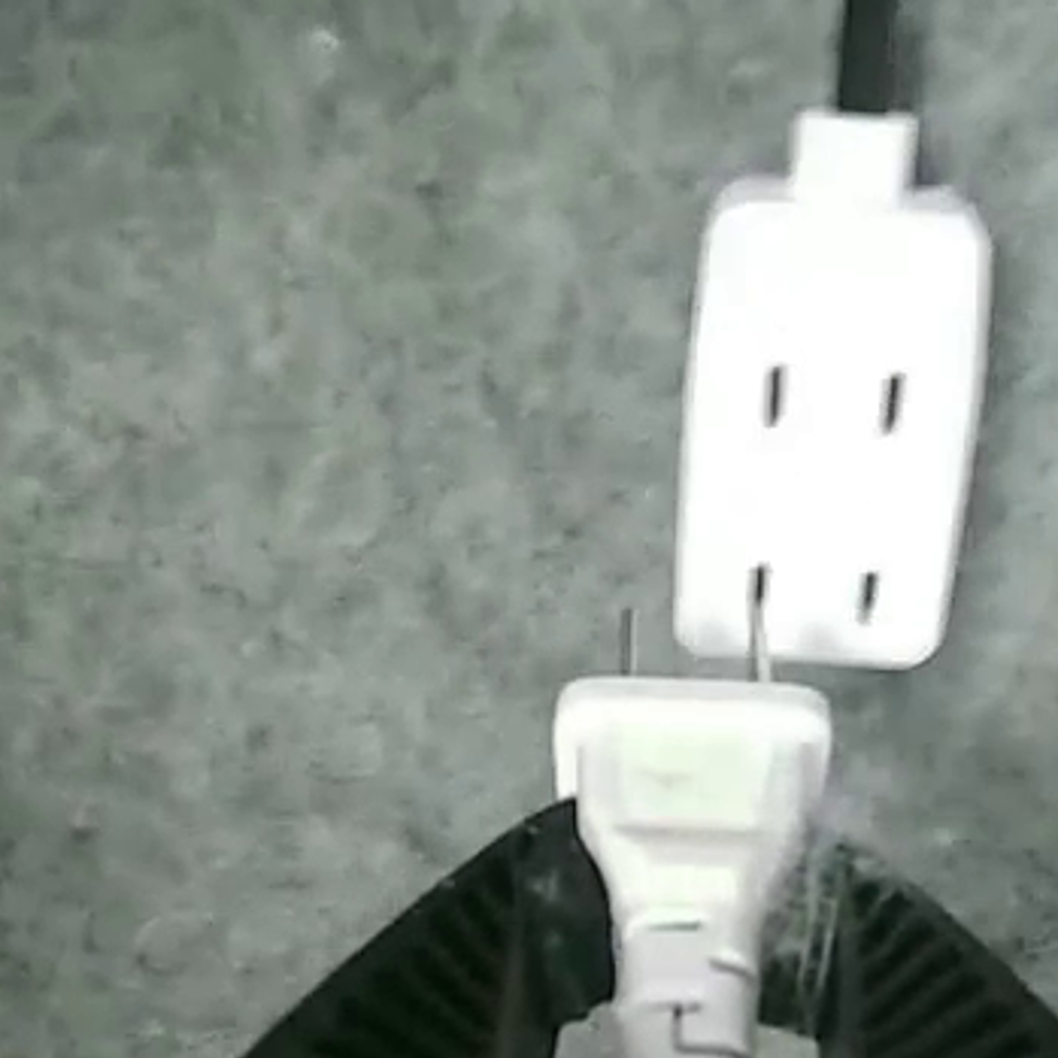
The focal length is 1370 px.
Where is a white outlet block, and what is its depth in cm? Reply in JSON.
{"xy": [835, 456], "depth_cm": 15.6}
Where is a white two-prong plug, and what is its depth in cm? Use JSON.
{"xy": [695, 795], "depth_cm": 12.3}
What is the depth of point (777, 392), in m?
0.15
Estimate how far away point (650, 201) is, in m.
0.16
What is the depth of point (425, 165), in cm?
15.8
